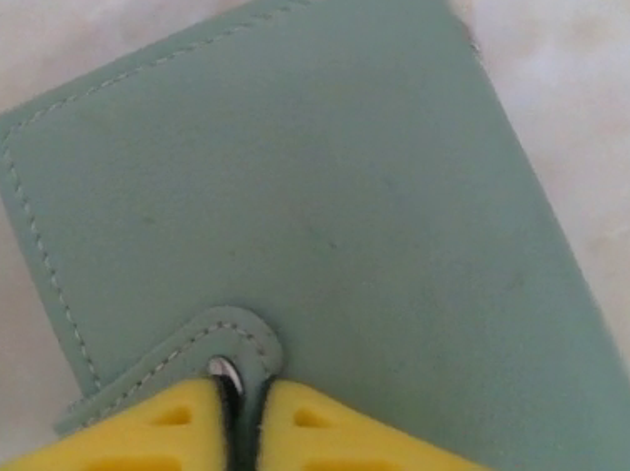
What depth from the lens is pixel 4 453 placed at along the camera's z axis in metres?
0.112

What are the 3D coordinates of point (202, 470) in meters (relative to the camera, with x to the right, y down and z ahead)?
(-0.012, 0.024, 0.069)

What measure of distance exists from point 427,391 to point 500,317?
15mm

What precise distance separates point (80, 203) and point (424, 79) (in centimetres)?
5.6

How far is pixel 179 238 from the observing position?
0.098m

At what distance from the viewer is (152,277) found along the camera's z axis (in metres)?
0.099

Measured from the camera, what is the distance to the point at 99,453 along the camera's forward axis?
7.1 cm

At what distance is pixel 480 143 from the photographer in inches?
3.94

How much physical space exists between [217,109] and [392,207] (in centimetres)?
3.0

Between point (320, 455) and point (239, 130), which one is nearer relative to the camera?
point (320, 455)

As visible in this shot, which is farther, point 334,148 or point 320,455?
point 334,148

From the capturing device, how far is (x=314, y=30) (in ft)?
0.324

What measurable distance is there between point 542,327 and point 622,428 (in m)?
0.019

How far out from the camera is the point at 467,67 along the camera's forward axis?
0.102 m

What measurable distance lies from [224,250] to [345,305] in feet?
0.064

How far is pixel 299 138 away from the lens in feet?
0.321

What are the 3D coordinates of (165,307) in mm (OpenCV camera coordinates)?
(-23, 11, 99)

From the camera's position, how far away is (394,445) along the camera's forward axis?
77 mm

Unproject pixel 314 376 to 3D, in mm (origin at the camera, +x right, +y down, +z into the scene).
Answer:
(0, 21, 99)

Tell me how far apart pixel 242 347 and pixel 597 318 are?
0.053m
